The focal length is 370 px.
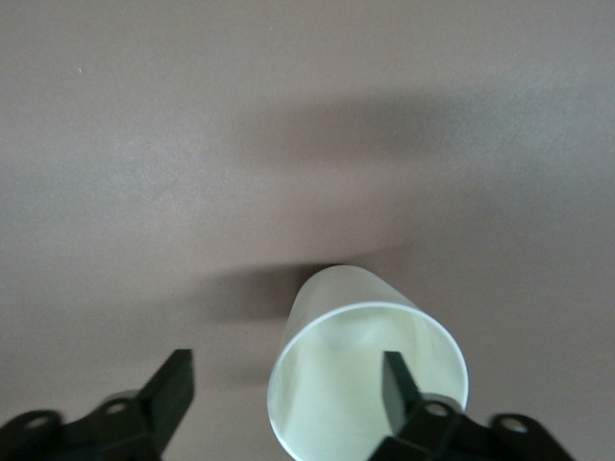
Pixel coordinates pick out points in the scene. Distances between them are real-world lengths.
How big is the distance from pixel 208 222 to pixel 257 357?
86 mm

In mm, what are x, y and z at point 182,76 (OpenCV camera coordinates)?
(-66, -81, 190)

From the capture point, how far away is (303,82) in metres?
0.193

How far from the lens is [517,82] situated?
7.77 inches

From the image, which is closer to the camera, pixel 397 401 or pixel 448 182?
pixel 397 401

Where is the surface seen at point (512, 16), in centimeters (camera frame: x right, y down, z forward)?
(10.4, -11.3, 19.1)

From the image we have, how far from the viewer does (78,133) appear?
0.193 metres

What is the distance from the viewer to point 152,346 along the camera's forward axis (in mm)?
219

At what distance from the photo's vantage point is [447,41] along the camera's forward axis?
0.192m

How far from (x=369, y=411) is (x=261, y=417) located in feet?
0.282

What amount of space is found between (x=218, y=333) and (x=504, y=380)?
0.181m

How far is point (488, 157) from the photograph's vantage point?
20.5cm

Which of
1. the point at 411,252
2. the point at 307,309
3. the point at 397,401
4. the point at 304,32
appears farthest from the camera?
the point at 411,252

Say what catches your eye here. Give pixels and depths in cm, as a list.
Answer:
- cup (356, 383): 19.8 cm

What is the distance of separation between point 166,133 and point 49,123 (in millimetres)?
60

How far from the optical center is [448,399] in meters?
0.117

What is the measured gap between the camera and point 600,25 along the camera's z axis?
193 millimetres

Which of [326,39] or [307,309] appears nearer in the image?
[307,309]
